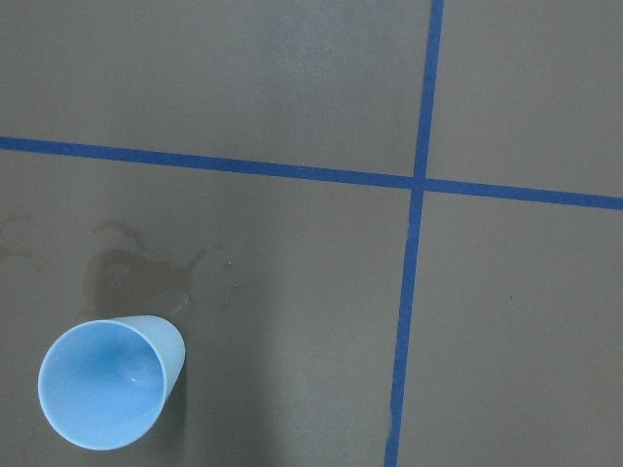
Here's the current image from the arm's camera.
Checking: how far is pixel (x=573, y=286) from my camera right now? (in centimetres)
34.9 cm
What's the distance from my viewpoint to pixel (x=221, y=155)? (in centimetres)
34.2 cm
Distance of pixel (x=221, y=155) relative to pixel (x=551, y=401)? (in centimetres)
32.0 cm
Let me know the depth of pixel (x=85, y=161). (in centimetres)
34.0 cm
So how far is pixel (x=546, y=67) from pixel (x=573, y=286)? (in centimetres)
17.2 cm
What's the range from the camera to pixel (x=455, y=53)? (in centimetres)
34.6 cm
